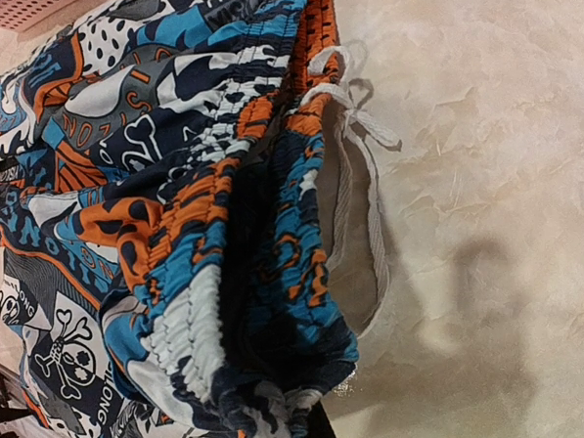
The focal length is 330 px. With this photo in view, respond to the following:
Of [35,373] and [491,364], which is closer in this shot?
[491,364]

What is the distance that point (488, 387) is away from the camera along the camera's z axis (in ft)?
0.53

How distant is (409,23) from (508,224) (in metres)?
0.13

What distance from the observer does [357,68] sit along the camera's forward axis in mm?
186

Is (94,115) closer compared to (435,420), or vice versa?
(435,420)

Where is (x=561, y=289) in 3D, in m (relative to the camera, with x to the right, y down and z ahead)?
(0.159, 0.041, 0.149)

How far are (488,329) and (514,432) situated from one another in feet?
0.27

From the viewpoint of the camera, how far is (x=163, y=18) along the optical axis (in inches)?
7.85

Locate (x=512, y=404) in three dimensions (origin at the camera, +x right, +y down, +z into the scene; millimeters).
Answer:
(140, 116, 157)

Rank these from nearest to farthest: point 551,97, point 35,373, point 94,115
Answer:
point 551,97 → point 94,115 → point 35,373

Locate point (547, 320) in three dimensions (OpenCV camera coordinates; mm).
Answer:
(152, 59, 152)

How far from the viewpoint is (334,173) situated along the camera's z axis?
0.19 metres

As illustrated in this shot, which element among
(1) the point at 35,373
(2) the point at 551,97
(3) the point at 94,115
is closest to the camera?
(2) the point at 551,97

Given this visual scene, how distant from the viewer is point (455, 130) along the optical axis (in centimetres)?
17.0

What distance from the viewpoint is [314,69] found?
0.551 ft

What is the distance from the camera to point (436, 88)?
0.17 m

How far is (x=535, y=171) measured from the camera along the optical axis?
155 mm

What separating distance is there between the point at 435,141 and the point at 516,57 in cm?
7.9

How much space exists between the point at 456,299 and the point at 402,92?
12.3 centimetres

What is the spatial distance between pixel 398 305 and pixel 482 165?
0.09 metres

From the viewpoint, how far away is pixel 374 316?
0.19 meters

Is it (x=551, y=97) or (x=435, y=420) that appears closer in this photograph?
(x=551, y=97)

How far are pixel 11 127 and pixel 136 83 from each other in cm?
21.3
